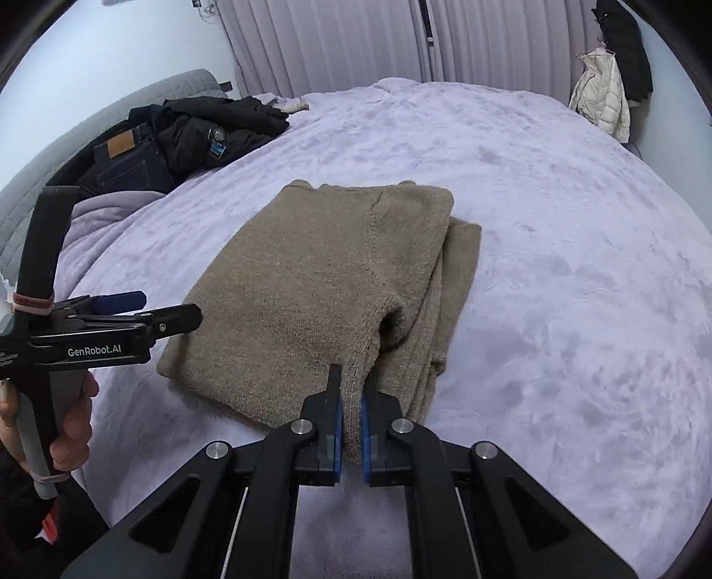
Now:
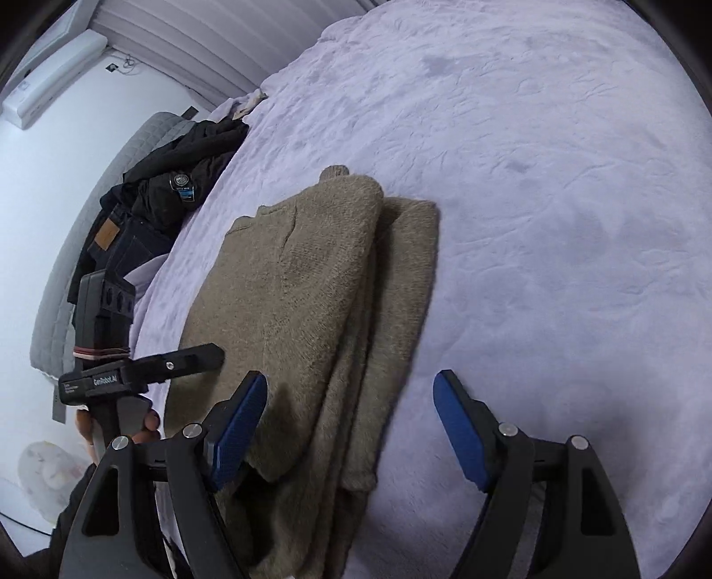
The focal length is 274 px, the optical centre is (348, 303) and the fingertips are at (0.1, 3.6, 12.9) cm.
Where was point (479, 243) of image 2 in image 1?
[504, 254]
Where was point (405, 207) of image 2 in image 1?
[460, 223]
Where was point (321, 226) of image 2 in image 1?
[411, 204]
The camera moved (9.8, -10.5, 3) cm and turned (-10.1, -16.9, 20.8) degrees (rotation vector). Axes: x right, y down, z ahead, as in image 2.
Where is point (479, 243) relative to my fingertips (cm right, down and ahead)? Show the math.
In image 1: (504, 254)
Lens distortion: too large to triangulate
Estimated depth ≈ 12.4 cm
Right of the camera ≈ 6.5 cm
Down from the camera ≈ -3.0 cm
From the fingertips = (right, down, depth) − fingertips = (6.5, -3.0, 12.4) − (0.1, 3.6, 12.9) = (6.4, -6.6, -0.5) cm
Would the fingertips close on that exact spot? no
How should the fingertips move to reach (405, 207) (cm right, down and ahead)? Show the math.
In image 1: (460, 223)
Lens distortion: too large to triangulate
Estimated depth ≈ 15.4 cm
Right of the camera ≈ 3.4 cm
Down from the camera ≈ -5.7 cm
From the fingertips = (right, down, depth) − fingertips = (3.4, -5.7, 15.4) − (0.1, 3.6, 12.9) = (3.3, -9.3, 2.5) cm
Would the fingertips close on that exact spot? no
